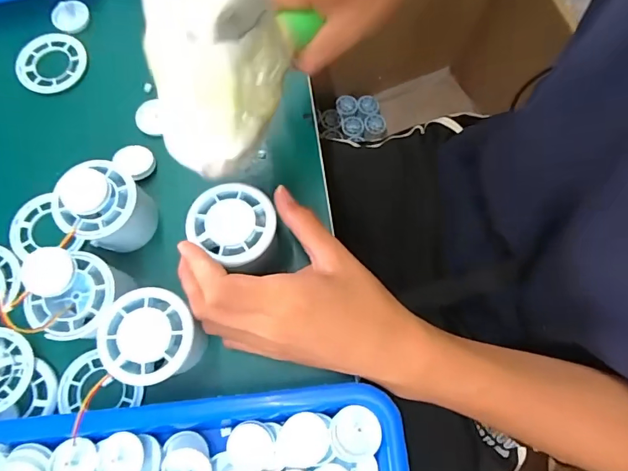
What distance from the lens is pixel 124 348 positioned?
27.1 centimetres

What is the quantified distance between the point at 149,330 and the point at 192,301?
0.032m

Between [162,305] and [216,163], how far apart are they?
3.85 inches

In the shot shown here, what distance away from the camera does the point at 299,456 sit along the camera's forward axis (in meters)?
0.286

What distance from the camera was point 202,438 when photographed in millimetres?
300

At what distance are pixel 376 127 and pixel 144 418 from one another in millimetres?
949

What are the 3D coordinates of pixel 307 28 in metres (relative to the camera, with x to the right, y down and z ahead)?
(-0.004, -0.135, 0.287)

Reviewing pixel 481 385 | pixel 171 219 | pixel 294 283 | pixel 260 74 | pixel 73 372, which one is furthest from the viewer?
pixel 171 219

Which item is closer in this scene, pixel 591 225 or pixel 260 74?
pixel 260 74

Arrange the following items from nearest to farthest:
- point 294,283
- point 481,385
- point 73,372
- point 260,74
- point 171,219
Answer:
point 260,74 < point 294,283 < point 481,385 < point 73,372 < point 171,219

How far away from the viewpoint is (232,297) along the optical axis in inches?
10.08

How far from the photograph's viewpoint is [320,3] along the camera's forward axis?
277 millimetres

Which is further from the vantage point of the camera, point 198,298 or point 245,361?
point 245,361

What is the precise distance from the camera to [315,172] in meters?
0.434

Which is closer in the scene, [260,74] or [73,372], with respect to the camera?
[260,74]

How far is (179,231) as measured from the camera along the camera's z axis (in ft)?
1.202

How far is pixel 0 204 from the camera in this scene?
355 mm

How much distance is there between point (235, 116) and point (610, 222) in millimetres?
251

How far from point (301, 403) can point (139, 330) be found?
11.2 centimetres

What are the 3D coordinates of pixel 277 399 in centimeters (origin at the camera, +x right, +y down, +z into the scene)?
(-2.4, 10.7, 29.0)

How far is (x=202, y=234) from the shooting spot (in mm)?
287

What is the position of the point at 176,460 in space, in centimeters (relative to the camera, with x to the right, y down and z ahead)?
(-8.9, 14.6, 29.0)

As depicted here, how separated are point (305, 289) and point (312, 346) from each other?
43 millimetres
